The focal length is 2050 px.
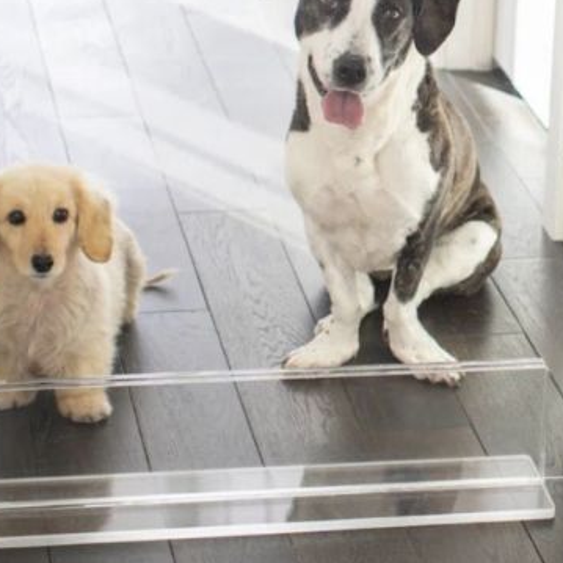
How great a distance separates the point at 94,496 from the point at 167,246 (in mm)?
328

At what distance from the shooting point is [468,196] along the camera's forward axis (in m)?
2.60

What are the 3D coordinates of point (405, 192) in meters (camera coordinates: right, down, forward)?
(0.15, -0.11, 2.54)

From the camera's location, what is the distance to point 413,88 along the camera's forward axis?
247cm

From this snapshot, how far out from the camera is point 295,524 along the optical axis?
2561 millimetres

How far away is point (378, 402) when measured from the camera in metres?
2.65

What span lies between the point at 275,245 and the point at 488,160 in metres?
0.29

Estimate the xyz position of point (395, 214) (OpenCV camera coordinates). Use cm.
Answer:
(14, -8, 256)

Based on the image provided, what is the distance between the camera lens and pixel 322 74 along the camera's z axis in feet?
7.99

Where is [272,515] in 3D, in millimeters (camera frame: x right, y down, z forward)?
(-12, 293, 2581)

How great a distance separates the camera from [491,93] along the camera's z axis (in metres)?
2.55

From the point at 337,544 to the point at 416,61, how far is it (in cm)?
60

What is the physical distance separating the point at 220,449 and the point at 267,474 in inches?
2.7

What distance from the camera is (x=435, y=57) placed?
248 centimetres

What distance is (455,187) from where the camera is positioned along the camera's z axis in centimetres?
258

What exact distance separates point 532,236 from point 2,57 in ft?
2.36

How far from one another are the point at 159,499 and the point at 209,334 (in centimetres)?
22

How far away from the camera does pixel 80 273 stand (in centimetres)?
254
